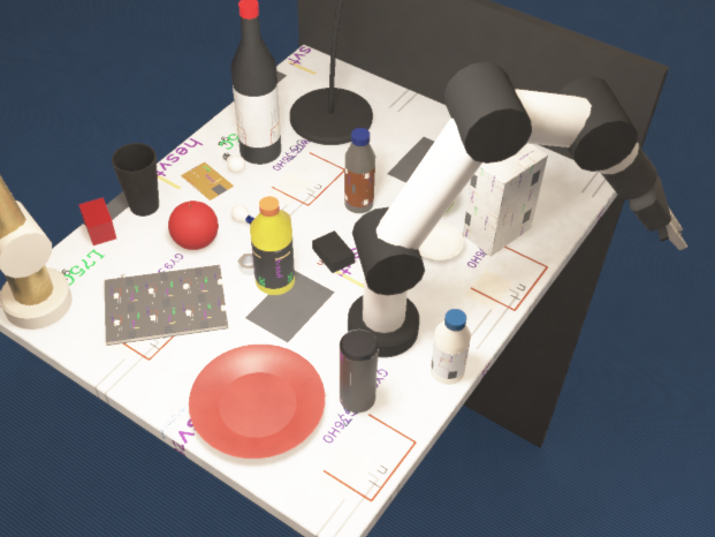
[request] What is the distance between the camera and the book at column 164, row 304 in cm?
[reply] around 142 centimeters
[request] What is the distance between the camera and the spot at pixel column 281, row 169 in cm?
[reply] around 164 centimeters
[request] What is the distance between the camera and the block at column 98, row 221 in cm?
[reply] around 149 centimeters
